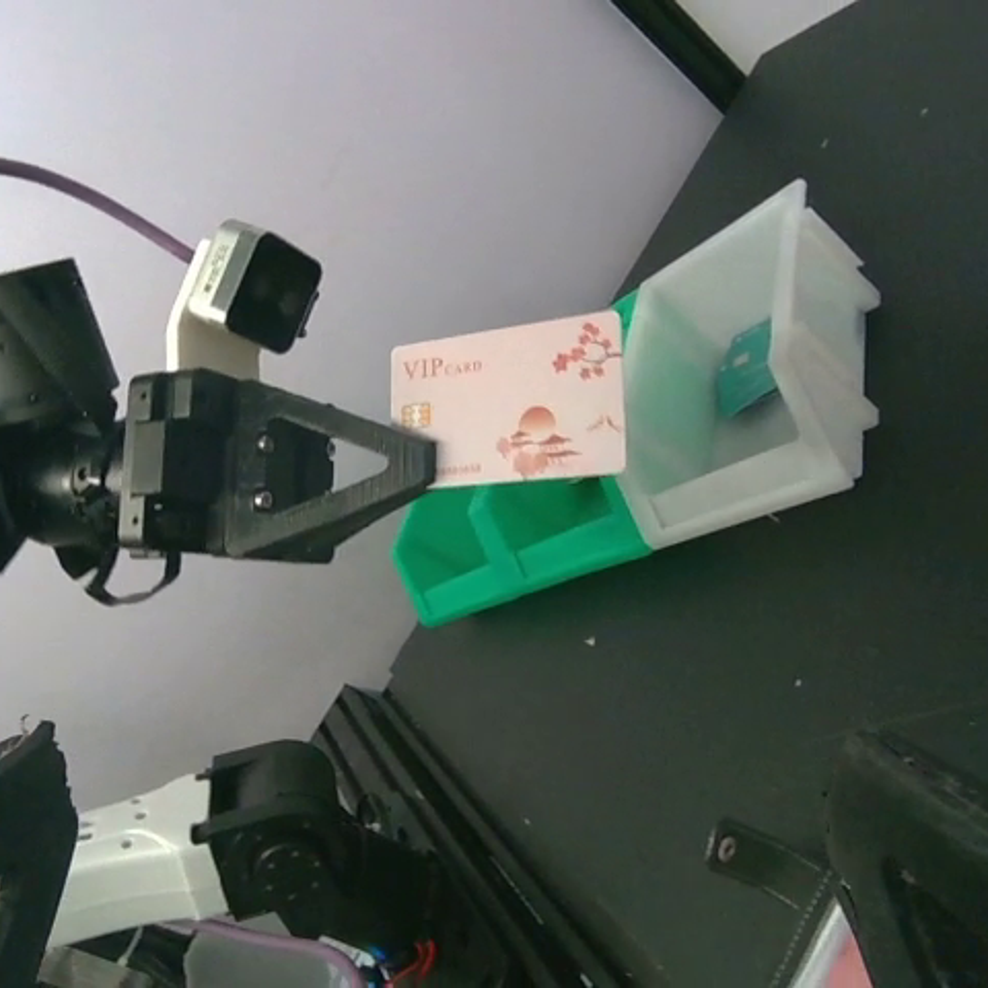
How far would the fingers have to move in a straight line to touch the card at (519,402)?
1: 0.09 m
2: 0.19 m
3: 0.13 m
2
